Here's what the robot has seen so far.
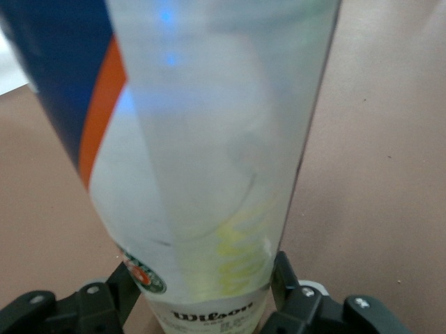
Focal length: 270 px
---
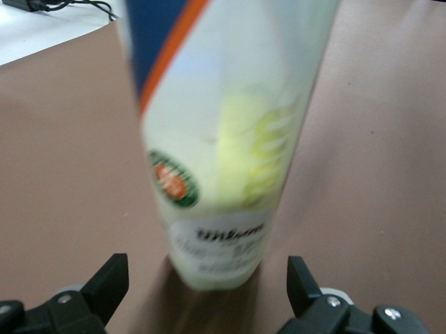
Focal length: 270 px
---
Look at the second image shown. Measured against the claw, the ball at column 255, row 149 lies right.
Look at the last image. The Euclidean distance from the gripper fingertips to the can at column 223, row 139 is 100 millimeters.
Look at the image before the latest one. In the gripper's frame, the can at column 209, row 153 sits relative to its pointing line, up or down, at 75 millimeters up.
